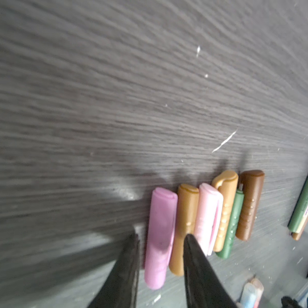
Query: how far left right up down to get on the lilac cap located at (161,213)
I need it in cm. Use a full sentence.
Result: You point straight at the lilac cap located at (161,213) after moving 0.1 centimeters to the right and 2.0 centimeters up.
